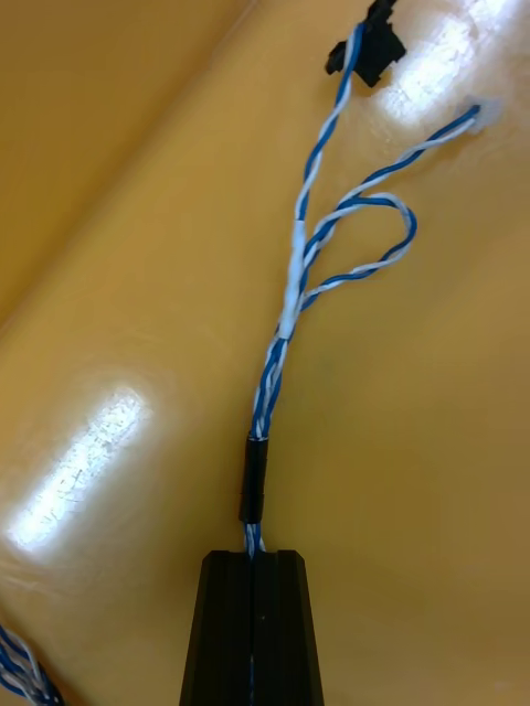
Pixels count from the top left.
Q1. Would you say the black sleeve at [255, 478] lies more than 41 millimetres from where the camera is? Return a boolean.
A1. true

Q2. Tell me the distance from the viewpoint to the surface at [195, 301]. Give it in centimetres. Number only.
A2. 10

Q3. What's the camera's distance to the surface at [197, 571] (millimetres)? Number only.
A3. 106

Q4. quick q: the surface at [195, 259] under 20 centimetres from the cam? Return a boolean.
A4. true

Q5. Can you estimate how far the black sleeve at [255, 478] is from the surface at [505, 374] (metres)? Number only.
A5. 0.06

